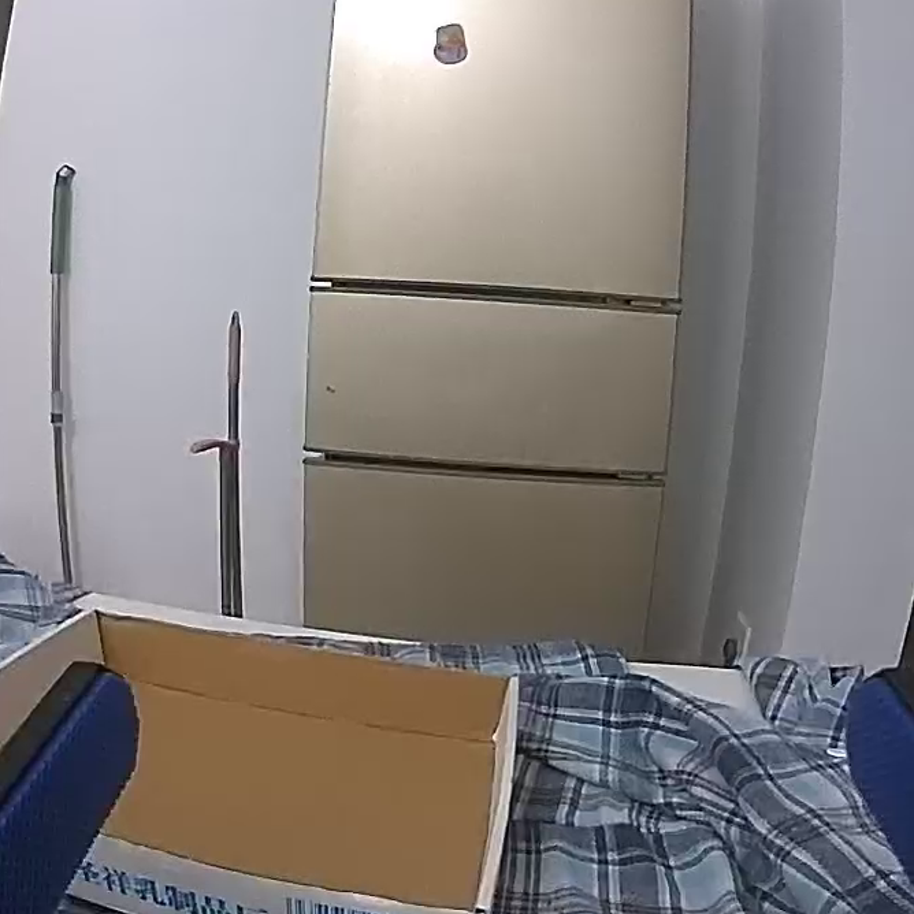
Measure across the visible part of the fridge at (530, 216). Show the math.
True size: about 50.7 cm
Edges: (319, 205), (681, 225)
Apparent size = sqrt((681 - 319)^2 + (225 - 205)^2) = 363 px
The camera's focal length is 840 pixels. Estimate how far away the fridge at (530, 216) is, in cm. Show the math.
Distance = focal length * true size / apparent size = 840 * 50.7 / 363 = 117.3 cm
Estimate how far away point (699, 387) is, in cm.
168.0
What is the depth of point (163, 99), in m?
1.600
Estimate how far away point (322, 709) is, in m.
0.417
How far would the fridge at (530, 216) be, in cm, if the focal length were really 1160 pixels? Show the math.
Distance = focal length * true size / apparent size = 1160 * 50.7 / 363 = 162.0 cm
